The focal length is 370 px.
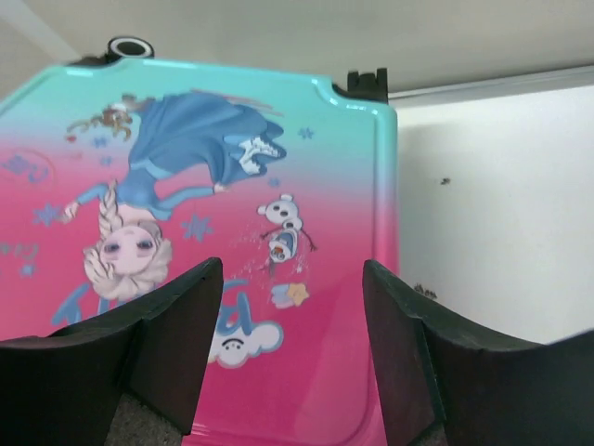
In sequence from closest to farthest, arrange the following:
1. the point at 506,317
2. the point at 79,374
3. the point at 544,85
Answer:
the point at 79,374 < the point at 506,317 < the point at 544,85

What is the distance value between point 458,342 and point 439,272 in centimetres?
44.2

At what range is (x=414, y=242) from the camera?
1.669ft

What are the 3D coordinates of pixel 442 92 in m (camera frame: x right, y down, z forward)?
(0.227, -0.212, 0.601)

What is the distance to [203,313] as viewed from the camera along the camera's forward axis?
12.1 cm

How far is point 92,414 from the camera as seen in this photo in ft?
0.206

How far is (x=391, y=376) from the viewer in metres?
0.098

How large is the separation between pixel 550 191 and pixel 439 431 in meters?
0.509

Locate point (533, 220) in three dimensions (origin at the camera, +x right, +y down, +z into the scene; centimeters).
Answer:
(29.5, 0.0, 46.7)

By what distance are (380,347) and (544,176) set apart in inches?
19.22

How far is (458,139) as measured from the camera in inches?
21.79

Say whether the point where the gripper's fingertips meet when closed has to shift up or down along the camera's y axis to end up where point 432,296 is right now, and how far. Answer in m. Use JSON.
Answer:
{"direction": "down", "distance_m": 0.080}

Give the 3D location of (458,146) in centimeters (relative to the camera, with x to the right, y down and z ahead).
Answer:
(23.2, -11.2, 54.8)

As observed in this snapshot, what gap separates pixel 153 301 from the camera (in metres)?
0.097

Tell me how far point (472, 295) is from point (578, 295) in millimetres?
112

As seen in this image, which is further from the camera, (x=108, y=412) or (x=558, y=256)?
(x=558, y=256)

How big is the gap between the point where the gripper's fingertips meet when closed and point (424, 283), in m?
0.376

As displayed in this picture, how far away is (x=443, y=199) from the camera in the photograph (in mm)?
521

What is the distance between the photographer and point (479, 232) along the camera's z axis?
48.4 cm

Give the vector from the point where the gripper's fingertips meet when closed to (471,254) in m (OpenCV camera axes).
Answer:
(0.225, 0.025, 0.327)

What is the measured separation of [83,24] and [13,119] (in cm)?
38.4

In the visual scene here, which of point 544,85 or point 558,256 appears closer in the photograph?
point 558,256

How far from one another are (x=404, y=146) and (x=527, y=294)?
0.277 meters

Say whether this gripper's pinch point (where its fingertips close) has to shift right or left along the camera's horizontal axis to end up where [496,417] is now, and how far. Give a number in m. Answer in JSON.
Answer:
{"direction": "right", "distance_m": 0.033}

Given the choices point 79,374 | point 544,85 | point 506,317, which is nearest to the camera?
point 79,374

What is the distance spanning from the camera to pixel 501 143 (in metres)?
0.527

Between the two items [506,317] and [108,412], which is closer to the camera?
[108,412]
